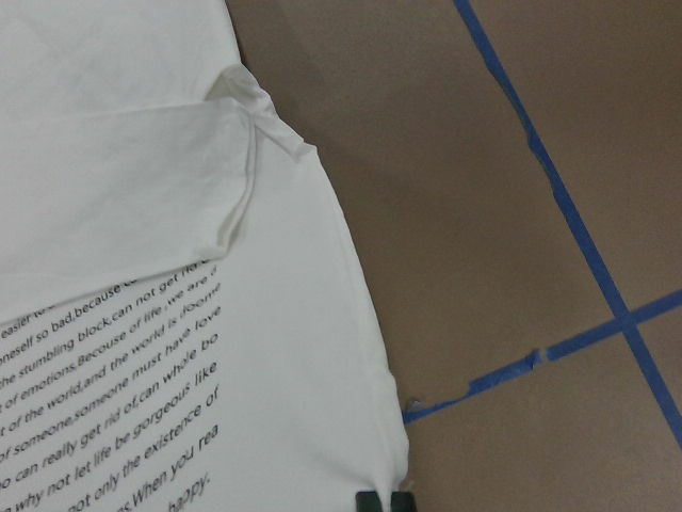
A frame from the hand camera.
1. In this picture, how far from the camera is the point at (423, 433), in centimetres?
About 35.6 centimetres.
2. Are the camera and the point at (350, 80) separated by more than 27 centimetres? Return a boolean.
True
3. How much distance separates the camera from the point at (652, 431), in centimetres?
About 32.9 centimetres.
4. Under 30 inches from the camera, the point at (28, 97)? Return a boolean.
True
